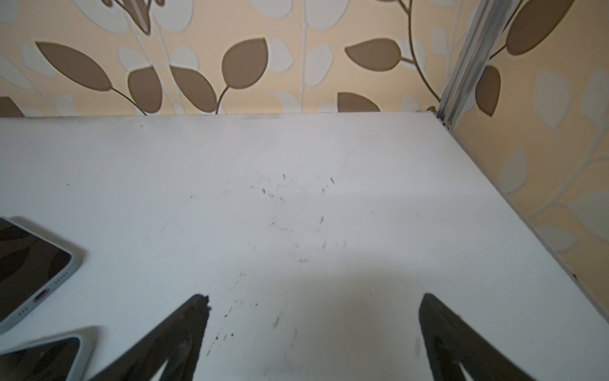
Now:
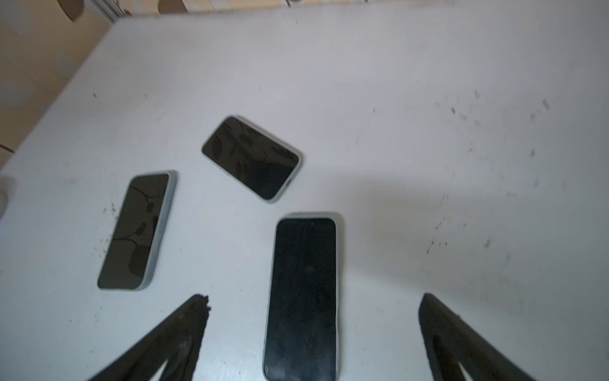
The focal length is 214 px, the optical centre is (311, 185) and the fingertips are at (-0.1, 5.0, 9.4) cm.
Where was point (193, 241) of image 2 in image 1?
out of view
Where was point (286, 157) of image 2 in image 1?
[52, 259]
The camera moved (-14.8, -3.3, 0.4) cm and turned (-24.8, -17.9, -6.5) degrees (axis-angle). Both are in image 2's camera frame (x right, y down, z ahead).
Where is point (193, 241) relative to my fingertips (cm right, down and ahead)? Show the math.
Match in image 1: out of view, so can't triangulate
Depth by eye ~ 27.6 cm
Right of the camera ~ -15.4 cm
Down from the camera ~ 6.8 cm
Offset = (right, down, depth) - fingertips = (-15.4, 6.8, 27.6) - (-0.1, 5.0, 9.4) = (-15.3, 1.8, 18.2) cm
Is that point where the fingertips would close? no
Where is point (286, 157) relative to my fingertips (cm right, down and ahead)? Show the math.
Match in image 1: (52, 259)
Lens distortion: small
Corrected for the turn = (52, 259) rotated by (24.8, 17.9, 6.5) degrees = (177, 138)
Shift in x = 177 - 286 = -109 px
Pixels from centre = 177 - 311 = -134 px
Depth = (focal length * move right - pixels from centre * move ahead) / shift = (214 * (-14.8) - (-134) * 0.4) / (-109) = (-3167.2 - (-53.6)) / (-109) = -3113.6 / (-109) = 28.6 cm
Right of the camera ~ -3.4 cm
Down from the camera ~ -3.5 cm
Offset = (right, down, depth) - fingertips = (-3.4, -3.5, 28.6) - (-0.1, 5.0, 9.4) = (-3.3, -8.5, 19.2) cm
Is that point where the fingertips would close? no
